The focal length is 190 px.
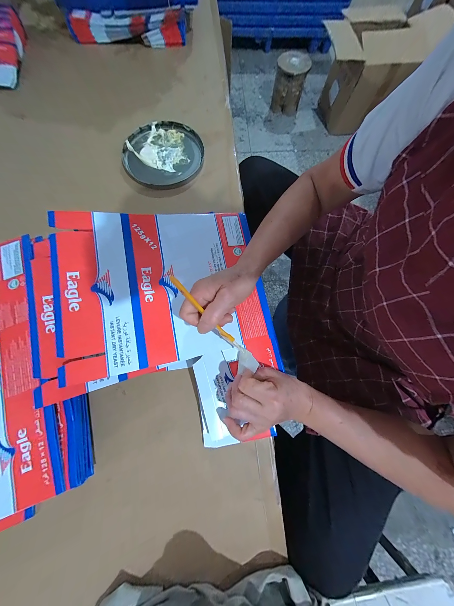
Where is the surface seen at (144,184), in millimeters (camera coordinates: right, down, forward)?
(-165, -237, 385)

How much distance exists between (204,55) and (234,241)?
722 mm

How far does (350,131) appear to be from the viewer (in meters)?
1.35

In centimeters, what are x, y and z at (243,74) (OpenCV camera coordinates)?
(13.7, -187.5, 158.0)

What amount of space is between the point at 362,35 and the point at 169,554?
214.6 centimetres

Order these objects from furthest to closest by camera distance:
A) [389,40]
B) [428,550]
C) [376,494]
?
[389,40], [428,550], [376,494]

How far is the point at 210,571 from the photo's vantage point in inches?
9.79

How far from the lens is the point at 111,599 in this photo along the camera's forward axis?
22.8 cm

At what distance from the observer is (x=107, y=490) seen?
0.26m

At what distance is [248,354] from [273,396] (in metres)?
0.07

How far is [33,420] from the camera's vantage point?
227 mm

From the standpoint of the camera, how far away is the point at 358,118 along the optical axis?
1.29 metres

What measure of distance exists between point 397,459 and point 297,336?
0.744 ft

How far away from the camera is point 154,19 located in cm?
47.1

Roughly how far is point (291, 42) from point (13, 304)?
2653mm

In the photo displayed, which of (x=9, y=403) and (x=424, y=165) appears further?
(x=9, y=403)

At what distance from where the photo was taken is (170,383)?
30.8cm

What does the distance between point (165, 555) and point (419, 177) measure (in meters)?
0.52

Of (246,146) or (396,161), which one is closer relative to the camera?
(396,161)

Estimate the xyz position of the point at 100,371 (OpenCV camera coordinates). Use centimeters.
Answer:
(-16.1, 8.6, 24.4)

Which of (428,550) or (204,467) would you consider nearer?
(204,467)

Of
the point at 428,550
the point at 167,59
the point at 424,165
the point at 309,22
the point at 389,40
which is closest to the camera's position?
the point at 424,165

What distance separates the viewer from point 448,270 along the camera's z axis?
5.52 inches
